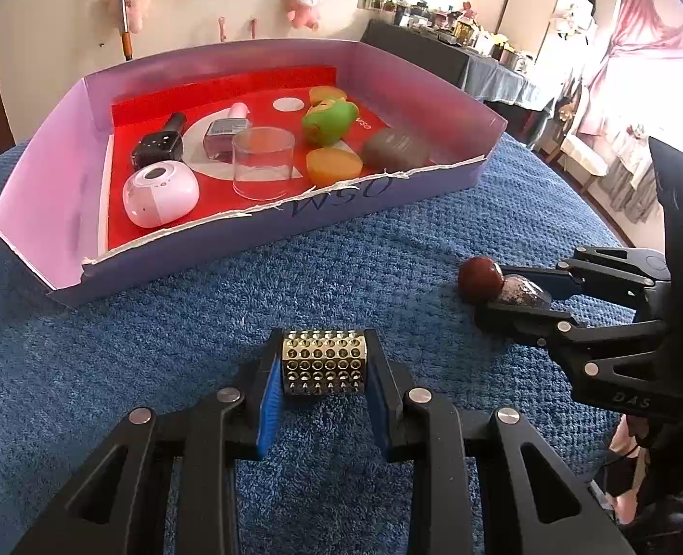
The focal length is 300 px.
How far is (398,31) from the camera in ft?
3.327

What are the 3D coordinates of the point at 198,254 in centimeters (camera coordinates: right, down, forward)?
(-6.4, -1.0, 12.3)

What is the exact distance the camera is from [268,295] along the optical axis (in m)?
0.136

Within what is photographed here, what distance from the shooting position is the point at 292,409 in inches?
4.27

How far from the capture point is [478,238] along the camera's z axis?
0.625 feet

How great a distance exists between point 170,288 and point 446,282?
146mm

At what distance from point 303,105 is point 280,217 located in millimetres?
198

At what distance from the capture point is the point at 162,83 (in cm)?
20.0

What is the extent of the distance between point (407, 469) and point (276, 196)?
161mm

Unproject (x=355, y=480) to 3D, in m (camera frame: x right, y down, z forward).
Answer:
(0.007, 0.078, 0.095)

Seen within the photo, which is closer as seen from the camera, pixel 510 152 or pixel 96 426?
pixel 96 426

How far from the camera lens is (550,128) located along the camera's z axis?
6.559 ft

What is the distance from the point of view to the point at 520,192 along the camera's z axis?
24.9 cm

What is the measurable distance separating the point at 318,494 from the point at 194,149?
0.234 metres

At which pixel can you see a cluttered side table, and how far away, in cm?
[460, 42], 96.7 cm

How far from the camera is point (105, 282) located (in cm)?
9.9

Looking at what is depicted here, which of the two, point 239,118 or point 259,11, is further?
point 259,11

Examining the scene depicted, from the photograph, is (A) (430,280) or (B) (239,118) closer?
(A) (430,280)

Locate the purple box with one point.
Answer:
[40, 206]
